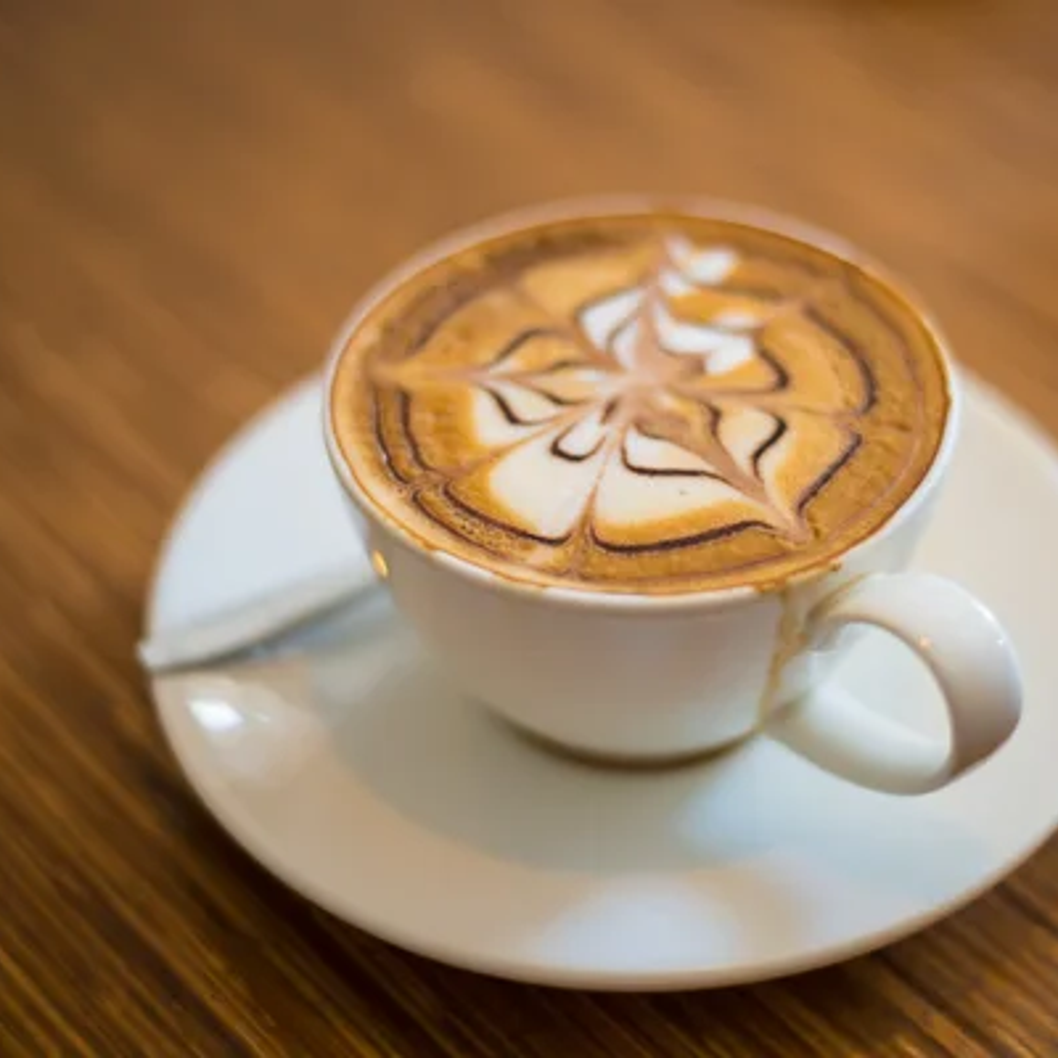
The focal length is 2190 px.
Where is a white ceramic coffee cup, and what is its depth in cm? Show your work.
Pixel: (710, 633)
Endpoints: (361, 522), (1017, 707)
Size in pixels = √((1017 − 361)² + (707 − 522)²) = 682 px
Physical size ≈ 9.6 cm
Depth = focal length × physical size ÷ size in pixels = 2190 × 9.6 ÷ 682 = 30.8 cm
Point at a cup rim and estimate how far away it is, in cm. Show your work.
Pixel: (593, 210)
Endpoints: (324, 400), (958, 390)
Size in pixels = √((958 − 324)² + (400 − 390)²) = 634 px
Physical size ≈ 10.6 cm
Depth = focal length × physical size ÷ size in pixels = 2190 × 10.6 ÷ 634 = 36.6 cm
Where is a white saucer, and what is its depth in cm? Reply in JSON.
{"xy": [617, 834], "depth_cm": 32.2}
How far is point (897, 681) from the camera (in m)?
0.344
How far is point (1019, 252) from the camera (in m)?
0.453
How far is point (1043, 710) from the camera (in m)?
0.333
